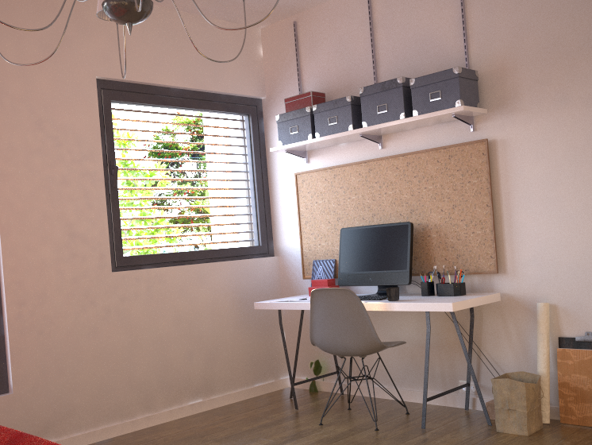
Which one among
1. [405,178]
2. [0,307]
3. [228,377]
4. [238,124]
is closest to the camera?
[0,307]

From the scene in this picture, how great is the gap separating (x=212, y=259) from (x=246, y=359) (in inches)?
32.2

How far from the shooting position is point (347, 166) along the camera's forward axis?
16.9 ft

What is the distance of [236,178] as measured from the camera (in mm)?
5536

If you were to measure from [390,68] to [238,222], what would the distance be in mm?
1631

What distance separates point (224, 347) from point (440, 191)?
194cm

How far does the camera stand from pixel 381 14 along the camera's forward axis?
16.3ft

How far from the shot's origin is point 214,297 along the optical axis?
5.17m

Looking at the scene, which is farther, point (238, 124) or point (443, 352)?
point (238, 124)

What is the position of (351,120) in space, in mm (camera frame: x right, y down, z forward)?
(369, -685, 4796)

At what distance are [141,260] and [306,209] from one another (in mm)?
1356

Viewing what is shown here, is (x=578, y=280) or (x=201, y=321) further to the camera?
(x=201, y=321)

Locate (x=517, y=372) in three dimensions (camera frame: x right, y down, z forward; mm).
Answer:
(1281, 867, 4117)

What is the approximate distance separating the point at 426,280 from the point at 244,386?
1630 millimetres

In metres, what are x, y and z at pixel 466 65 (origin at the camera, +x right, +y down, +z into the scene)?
(1.06, -0.98, 4.51)

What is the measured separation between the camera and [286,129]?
17.1 feet

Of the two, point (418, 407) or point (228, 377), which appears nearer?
point (418, 407)

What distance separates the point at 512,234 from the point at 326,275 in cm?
144

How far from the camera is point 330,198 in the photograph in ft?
17.2

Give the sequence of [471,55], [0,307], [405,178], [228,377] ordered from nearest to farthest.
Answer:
[0,307], [471,55], [405,178], [228,377]

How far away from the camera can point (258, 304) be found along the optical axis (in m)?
5.02

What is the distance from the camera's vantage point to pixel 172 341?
15.9 feet

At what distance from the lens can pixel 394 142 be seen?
16.1 ft
